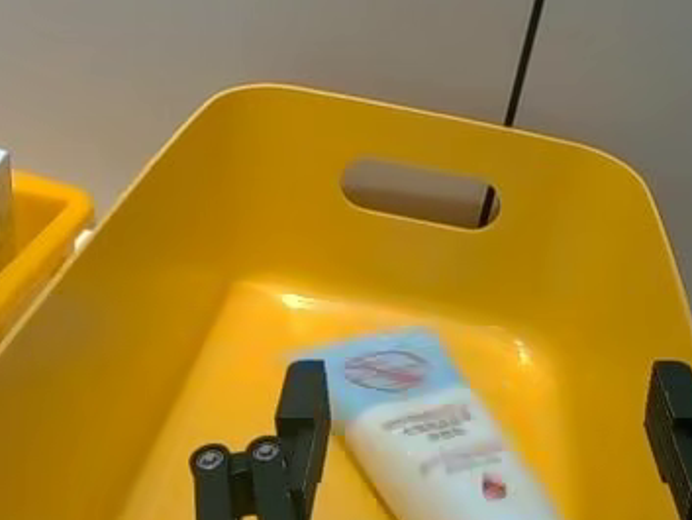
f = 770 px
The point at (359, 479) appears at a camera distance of 33cm.
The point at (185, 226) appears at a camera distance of 34cm.
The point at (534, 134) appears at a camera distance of 36cm.
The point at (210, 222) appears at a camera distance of 37cm.
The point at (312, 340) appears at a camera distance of 40cm.
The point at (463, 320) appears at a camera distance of 42cm.
